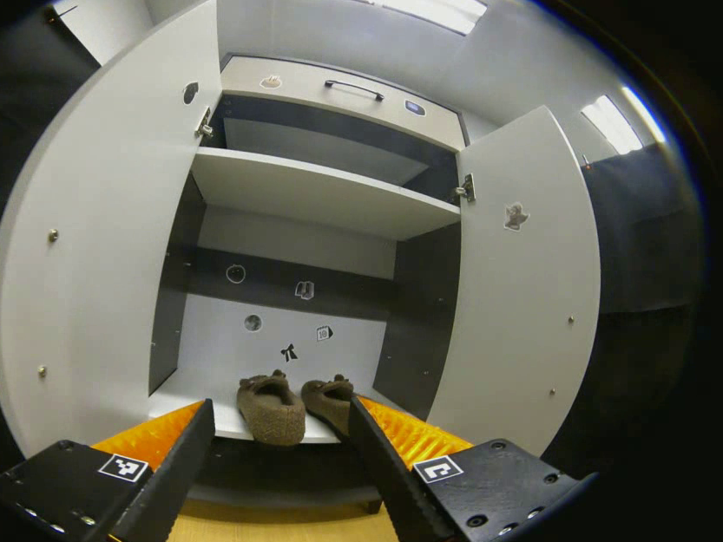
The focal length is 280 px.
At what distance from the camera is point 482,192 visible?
394 mm

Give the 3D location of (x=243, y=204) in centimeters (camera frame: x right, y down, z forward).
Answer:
(-23.4, -15.9, 51.3)

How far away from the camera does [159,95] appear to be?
0.174 meters

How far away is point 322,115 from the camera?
44.7 cm

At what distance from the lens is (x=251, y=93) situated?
1.210 feet

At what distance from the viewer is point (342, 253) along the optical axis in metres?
0.641

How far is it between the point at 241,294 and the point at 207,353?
17.6 centimetres

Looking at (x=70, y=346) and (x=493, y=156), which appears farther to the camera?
(x=493, y=156)

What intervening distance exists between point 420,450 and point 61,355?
0.241m

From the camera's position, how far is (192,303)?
50.9cm

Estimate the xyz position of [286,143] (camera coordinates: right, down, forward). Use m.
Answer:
(-0.145, -0.316, 0.526)

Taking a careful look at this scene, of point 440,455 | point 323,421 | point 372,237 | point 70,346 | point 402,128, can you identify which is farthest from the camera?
point 372,237

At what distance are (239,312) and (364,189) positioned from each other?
15.35 inches

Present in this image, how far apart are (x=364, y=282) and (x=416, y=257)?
15.2cm

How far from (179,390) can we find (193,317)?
0.207 metres

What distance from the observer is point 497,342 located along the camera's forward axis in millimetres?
318

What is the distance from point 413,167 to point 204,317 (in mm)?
598

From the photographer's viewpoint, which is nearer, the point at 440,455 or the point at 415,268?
the point at 440,455

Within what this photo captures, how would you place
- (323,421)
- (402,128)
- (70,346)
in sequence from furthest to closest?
(402,128), (323,421), (70,346)

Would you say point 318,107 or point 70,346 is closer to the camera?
point 70,346

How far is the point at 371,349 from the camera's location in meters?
0.658

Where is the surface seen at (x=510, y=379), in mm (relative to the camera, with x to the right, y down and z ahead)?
(191, 141, 279)

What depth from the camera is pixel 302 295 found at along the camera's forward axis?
601 mm
